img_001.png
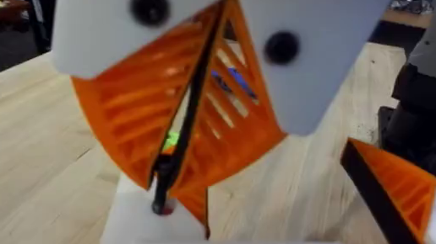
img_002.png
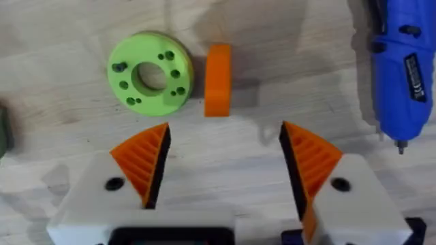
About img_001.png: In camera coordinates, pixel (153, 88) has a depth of ten centimetres.
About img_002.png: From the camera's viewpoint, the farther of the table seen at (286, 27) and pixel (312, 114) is pixel (312, 114).
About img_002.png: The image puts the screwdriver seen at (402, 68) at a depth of twenty-two centimetres.
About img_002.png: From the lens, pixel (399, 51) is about twenty-one centimetres away.
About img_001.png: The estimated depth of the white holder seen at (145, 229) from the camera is twelve centimetres.
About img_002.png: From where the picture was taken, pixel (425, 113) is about twenty-three centimetres away.
